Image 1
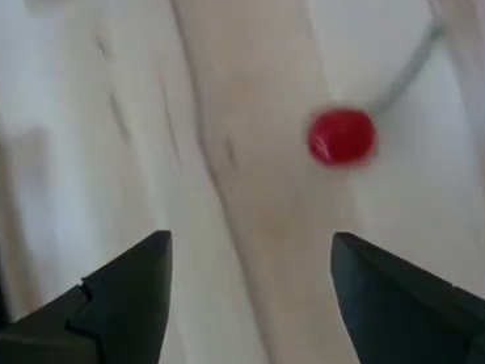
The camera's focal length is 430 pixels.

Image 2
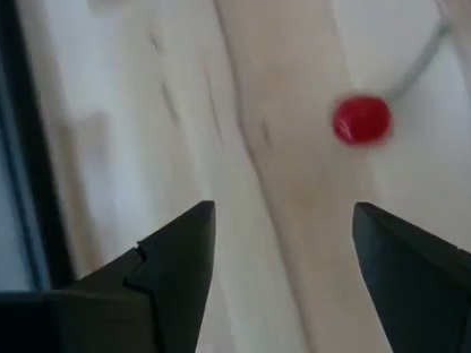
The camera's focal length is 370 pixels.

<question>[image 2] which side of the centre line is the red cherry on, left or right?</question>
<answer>right</answer>
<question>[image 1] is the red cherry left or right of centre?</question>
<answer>right</answer>
